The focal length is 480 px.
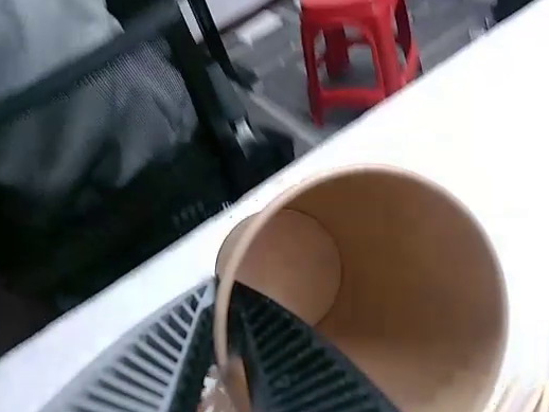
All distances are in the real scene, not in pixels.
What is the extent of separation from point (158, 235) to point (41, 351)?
0.350m

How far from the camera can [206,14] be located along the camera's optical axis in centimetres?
175.2

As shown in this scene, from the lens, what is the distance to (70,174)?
25.19 inches

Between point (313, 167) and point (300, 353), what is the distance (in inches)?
17.51

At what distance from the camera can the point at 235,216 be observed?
0.522 metres

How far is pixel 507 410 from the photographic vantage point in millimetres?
338

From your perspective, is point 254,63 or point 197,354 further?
point 254,63

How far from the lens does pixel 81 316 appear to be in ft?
1.624

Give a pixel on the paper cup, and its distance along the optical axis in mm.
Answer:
(387, 286), 180 mm

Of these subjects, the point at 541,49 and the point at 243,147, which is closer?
the point at 541,49

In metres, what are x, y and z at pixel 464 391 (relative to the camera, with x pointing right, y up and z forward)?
(0.054, -0.053, 0.140)

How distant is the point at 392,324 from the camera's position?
174mm

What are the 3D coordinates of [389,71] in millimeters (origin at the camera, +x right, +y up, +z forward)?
(337, 396, 1427)

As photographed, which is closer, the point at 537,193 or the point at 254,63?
the point at 537,193

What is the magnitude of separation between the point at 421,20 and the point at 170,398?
197.4cm

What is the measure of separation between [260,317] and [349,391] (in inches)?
1.20

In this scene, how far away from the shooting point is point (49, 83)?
0.488 metres

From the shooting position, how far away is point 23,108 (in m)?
0.490
